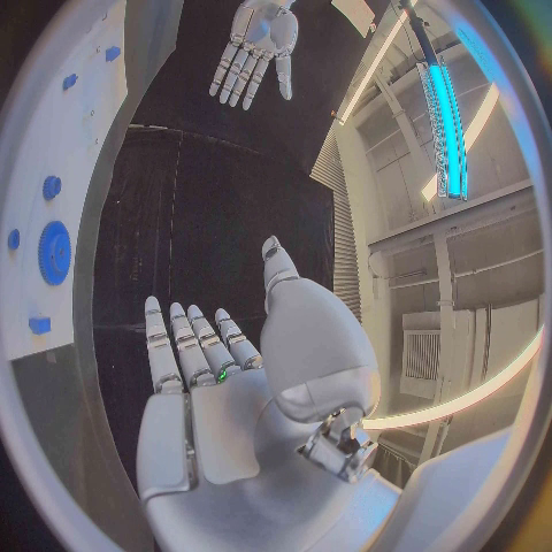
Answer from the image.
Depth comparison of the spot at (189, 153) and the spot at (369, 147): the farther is the spot at (369, 147).
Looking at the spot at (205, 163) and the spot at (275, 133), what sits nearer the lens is the spot at (205, 163).
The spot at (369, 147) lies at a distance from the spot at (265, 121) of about 251.1cm.
